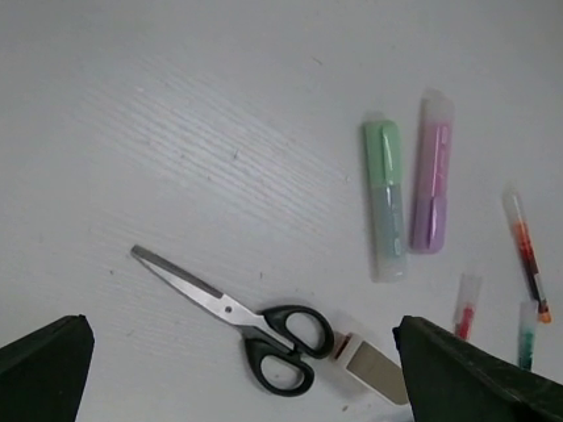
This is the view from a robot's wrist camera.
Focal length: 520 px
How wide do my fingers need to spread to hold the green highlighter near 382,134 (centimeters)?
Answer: 2.3cm
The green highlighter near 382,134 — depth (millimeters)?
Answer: 359mm
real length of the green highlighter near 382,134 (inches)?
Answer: 4.6in
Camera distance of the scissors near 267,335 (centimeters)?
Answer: 34.6cm
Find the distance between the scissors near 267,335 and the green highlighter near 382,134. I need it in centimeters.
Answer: 16.1cm
